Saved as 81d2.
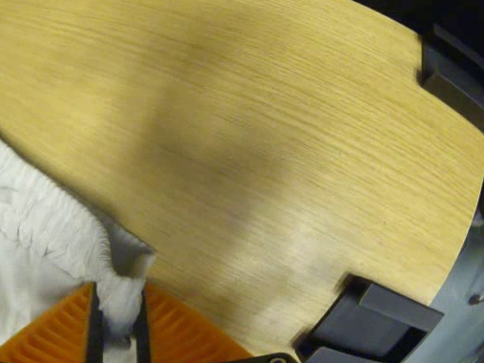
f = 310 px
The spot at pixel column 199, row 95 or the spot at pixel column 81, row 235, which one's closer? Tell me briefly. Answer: The closer one is the spot at pixel column 81, row 235.
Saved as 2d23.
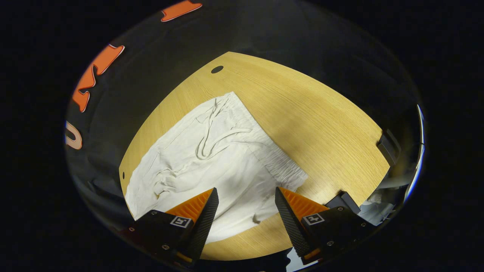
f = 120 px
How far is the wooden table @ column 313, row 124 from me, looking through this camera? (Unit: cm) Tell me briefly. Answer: I'd estimate 19.3 cm.
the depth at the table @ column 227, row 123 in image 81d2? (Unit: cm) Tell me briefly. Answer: Depth: 15.6 cm.
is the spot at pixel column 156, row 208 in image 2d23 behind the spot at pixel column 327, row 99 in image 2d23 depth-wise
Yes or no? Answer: yes
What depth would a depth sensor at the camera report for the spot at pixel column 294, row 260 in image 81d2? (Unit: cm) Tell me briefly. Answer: 14.6 cm.
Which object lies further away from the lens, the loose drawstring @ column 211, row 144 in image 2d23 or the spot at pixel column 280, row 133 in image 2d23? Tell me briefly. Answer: It's the loose drawstring @ column 211, row 144 in image 2d23.
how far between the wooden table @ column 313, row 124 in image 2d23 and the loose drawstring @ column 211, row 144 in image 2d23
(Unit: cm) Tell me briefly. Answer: It's about 20.7 cm.
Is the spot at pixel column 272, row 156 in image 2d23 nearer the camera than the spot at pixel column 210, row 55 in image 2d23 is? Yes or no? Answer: yes
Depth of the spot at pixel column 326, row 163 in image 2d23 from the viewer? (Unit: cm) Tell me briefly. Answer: About 16.5 cm.
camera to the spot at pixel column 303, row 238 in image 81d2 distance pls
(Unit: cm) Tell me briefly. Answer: That's 14.8 cm.
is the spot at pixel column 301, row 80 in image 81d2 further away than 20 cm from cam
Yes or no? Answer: no
